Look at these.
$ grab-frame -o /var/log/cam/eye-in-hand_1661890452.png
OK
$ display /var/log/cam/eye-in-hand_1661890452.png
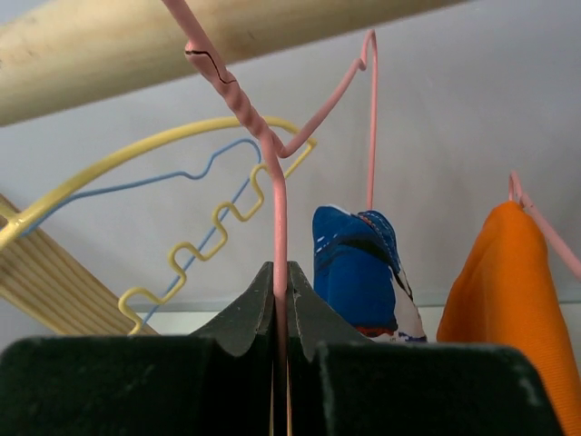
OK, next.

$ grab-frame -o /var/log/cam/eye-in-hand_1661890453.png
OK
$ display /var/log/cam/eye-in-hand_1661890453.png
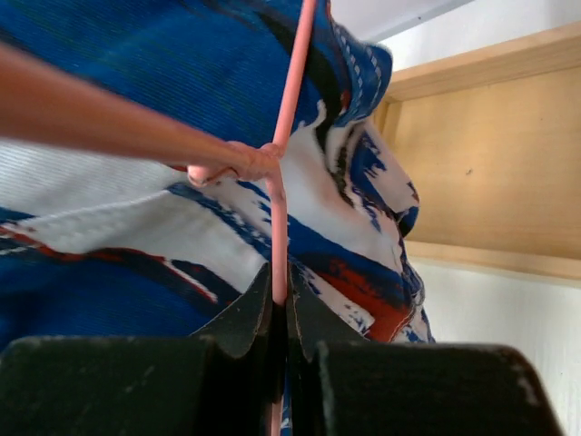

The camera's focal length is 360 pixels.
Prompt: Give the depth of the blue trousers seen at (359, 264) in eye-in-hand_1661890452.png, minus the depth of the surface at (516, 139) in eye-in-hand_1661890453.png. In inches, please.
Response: -7.3 inches

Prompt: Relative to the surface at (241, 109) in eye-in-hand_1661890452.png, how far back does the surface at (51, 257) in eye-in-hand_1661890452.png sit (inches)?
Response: 6.3 inches

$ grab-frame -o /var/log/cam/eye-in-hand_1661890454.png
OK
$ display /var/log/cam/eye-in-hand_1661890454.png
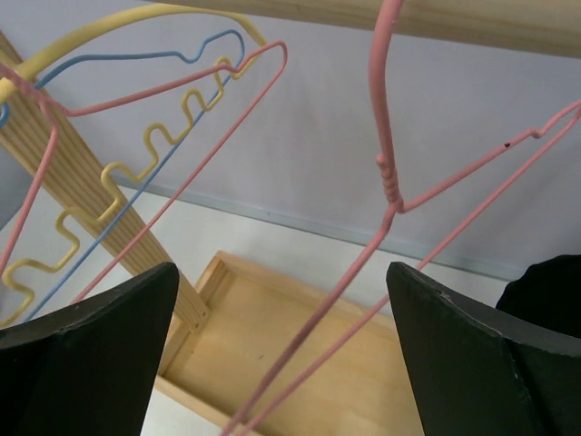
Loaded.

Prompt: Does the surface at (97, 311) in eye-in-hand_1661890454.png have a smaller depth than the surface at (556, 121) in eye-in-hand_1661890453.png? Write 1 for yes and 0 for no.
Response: 1

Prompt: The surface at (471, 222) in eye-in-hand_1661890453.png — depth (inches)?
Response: 15.0 inches

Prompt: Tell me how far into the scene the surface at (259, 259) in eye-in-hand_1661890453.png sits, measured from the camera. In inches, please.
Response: 5.8 inches

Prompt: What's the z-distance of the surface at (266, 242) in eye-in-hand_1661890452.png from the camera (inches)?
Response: 23.3 inches

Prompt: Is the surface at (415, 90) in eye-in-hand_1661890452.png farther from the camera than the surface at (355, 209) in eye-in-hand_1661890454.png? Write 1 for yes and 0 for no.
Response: 0

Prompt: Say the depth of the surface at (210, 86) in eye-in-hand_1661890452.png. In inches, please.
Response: 16.0 inches

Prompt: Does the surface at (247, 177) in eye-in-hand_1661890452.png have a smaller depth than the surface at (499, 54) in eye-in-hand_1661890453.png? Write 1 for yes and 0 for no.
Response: 0

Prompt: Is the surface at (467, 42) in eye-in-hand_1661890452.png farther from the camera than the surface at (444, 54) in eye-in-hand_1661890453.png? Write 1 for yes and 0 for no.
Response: 0

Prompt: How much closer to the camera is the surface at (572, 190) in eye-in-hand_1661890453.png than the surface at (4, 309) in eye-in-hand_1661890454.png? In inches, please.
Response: 13.5 inches

